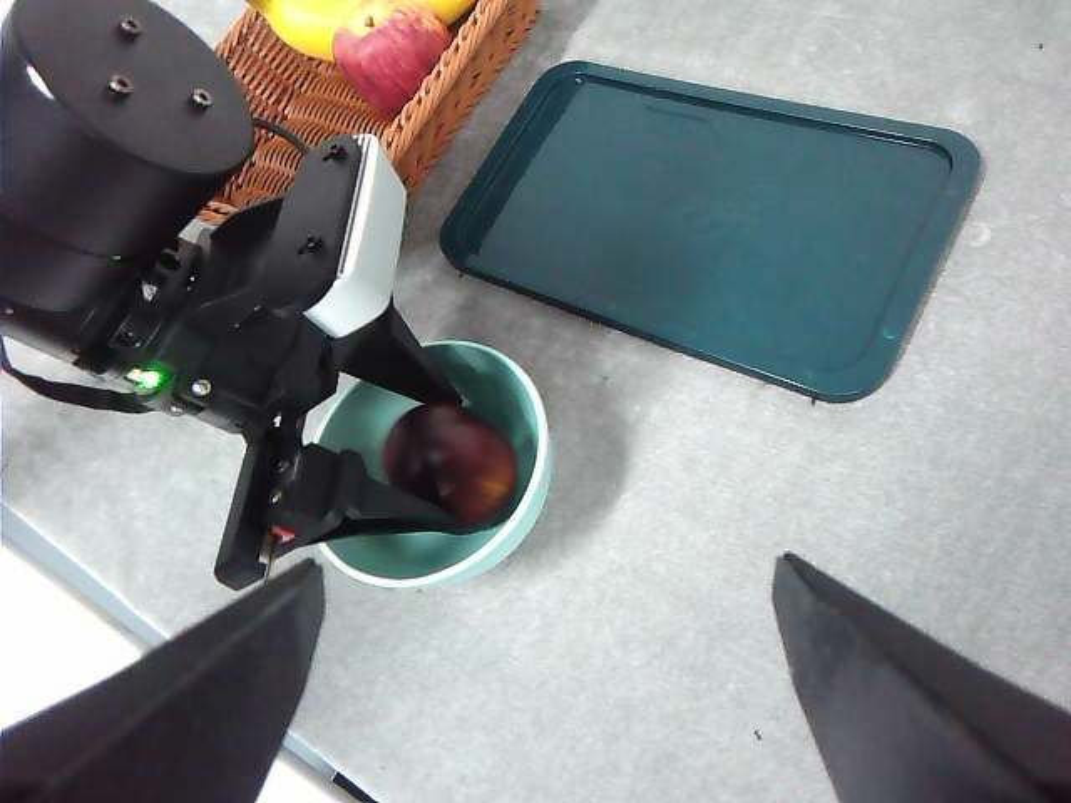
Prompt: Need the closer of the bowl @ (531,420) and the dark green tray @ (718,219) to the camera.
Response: bowl

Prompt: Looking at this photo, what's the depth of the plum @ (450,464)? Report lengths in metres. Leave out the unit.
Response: 0.330

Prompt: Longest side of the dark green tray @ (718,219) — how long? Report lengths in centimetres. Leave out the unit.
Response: 27.2

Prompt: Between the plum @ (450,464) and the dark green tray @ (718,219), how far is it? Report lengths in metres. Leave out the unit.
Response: 0.203

